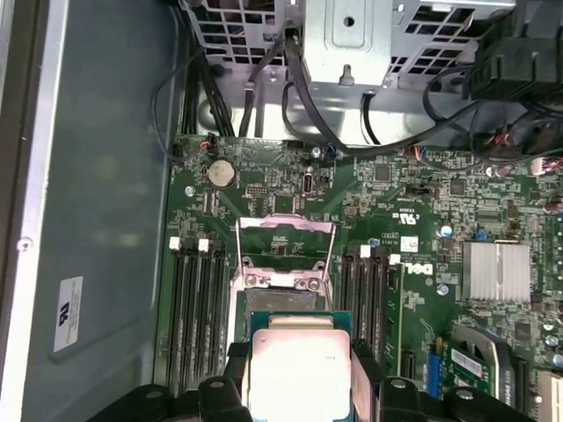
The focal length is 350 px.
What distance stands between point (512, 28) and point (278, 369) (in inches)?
8.82

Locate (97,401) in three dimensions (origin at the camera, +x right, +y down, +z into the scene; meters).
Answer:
(-0.096, 0.098, 0.182)

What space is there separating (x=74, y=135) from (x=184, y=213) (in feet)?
0.404

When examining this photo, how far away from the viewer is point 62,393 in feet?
0.493

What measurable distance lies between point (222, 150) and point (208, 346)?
0.484ft

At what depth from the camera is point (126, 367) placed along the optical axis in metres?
0.216

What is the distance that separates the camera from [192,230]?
264 millimetres

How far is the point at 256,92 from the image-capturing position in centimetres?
28.8

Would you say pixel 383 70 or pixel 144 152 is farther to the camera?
pixel 144 152

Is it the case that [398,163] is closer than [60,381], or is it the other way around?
[60,381]

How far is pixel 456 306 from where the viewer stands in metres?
0.259

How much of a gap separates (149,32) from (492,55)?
0.680 feet

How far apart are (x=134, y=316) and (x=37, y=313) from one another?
9.5 cm

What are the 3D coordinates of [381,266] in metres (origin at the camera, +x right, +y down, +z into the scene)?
(0.074, 0.038, 0.255)

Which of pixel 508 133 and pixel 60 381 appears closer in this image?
pixel 60 381

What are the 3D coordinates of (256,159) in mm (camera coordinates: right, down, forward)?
(-18, -42, 269)

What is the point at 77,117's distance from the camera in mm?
149

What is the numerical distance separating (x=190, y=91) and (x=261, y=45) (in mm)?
73

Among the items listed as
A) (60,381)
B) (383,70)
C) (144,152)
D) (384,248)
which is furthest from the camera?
(384,248)

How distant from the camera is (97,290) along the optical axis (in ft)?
0.574

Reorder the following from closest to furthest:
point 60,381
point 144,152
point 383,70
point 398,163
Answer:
point 60,381 → point 383,70 → point 144,152 → point 398,163

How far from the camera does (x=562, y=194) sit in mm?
266

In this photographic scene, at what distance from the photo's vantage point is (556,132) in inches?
10.24
